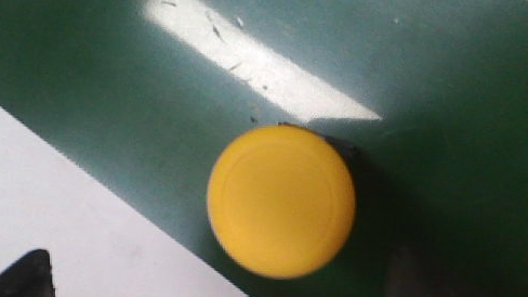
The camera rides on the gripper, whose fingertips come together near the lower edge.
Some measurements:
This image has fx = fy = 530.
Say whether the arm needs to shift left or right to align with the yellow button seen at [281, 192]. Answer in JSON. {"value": "right"}
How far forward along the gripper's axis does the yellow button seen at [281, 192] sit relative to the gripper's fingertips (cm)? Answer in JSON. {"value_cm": 2.0}
